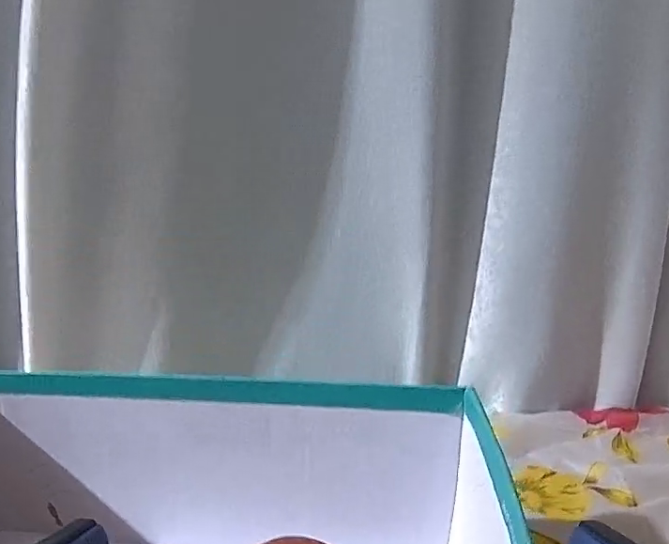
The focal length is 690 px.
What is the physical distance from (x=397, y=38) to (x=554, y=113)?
12.1 centimetres

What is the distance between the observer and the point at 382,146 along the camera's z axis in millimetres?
491

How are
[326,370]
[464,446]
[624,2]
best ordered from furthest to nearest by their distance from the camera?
[326,370] → [624,2] → [464,446]

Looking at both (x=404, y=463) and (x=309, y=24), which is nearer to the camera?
(x=404, y=463)

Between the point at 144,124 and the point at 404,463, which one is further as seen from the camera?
the point at 144,124

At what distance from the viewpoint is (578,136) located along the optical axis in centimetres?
47.2

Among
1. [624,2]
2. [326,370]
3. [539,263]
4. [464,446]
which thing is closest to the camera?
[464,446]

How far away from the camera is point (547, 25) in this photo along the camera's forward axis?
17.91 inches

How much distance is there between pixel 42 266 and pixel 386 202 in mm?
254

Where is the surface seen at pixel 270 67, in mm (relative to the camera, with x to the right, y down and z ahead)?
(-44, -144, 475)

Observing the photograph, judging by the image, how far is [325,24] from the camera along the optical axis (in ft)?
1.540

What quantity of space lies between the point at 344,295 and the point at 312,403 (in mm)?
194

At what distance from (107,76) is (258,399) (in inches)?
10.05

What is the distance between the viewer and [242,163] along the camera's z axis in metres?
0.495

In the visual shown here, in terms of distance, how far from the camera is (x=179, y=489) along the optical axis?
0.361 m

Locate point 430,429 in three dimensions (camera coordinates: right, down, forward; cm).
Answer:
(4.8, 7.8, 34.0)

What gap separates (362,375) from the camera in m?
0.548

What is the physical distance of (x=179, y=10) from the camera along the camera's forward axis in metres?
0.451

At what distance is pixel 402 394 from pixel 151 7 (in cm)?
30.8

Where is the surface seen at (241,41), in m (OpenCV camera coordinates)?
(-0.064, -0.161, 0.466)

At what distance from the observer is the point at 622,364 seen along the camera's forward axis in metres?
0.529

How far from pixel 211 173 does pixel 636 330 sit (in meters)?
0.346

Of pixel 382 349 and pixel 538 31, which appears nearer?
pixel 538 31
